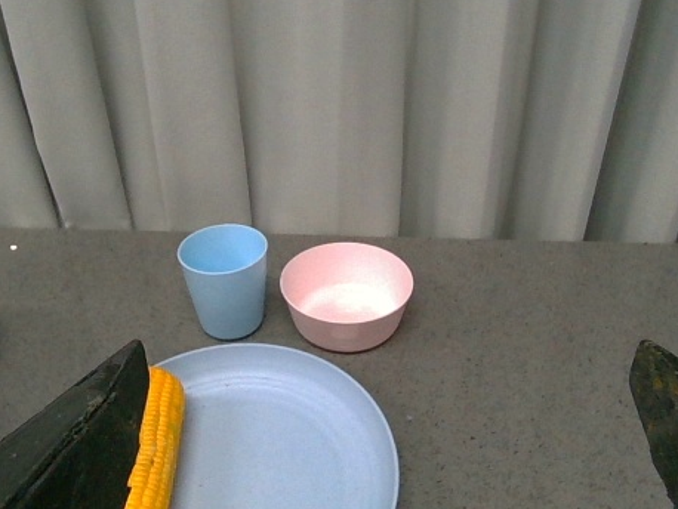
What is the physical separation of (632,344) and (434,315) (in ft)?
0.574

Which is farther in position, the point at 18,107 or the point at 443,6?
the point at 18,107

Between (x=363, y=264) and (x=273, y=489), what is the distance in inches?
9.57

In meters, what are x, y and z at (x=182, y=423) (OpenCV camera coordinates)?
(-0.111, 0.120, 0.422)

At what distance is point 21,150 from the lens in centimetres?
63.9

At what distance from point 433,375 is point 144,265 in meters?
0.329

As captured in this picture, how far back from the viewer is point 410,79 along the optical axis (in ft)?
1.994

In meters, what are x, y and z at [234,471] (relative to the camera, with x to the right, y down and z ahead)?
(-0.073, 0.151, 0.416)

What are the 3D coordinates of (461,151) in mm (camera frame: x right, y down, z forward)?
(131, -111, 630)

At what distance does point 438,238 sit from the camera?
676mm

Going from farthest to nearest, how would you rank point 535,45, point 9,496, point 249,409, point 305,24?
point 535,45, point 305,24, point 249,409, point 9,496

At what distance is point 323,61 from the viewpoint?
0.564 metres

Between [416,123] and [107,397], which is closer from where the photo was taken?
[107,397]

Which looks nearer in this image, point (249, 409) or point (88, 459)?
point (88, 459)

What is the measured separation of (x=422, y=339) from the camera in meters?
0.533

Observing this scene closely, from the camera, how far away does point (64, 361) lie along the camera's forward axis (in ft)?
1.681

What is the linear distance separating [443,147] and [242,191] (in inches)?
8.96

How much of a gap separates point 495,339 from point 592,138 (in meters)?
0.244

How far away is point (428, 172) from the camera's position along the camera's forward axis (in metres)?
0.663

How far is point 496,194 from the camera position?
664 mm

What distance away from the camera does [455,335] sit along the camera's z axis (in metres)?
0.539

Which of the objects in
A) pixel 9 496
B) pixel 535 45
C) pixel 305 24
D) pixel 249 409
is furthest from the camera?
pixel 535 45

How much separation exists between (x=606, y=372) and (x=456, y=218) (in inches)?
9.60
